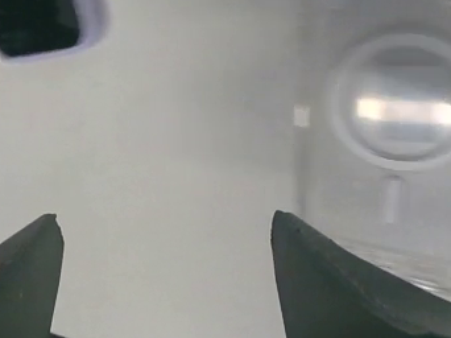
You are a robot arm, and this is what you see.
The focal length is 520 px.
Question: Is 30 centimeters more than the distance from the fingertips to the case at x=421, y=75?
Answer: Yes.

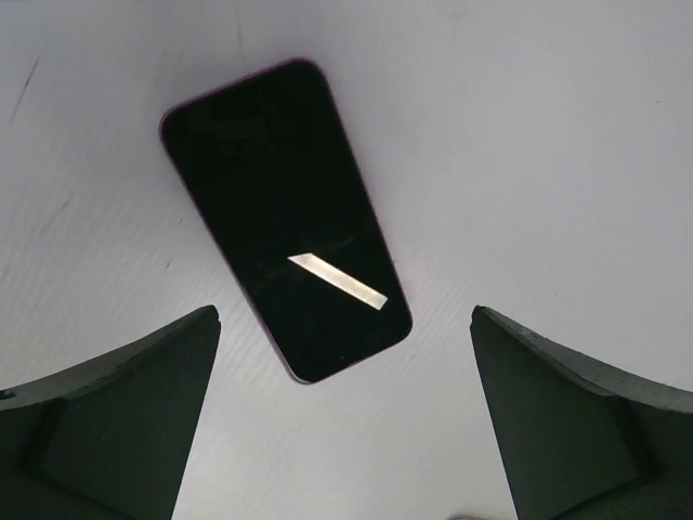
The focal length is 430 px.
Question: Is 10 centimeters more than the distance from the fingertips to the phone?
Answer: Yes.

